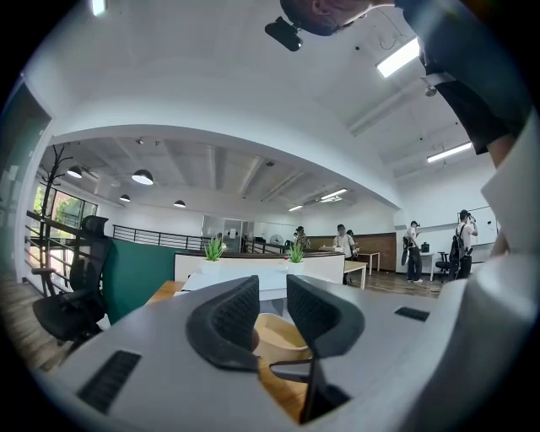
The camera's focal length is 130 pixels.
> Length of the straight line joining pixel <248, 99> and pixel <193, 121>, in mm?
about 835 millimeters
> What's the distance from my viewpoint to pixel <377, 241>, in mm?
about 4006 millimeters
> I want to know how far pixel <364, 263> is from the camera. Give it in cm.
about 201.8 centimeters
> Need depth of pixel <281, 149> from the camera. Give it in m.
about 1.386 meters
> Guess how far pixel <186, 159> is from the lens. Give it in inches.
about 143.3 inches
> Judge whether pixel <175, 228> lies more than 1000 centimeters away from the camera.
no
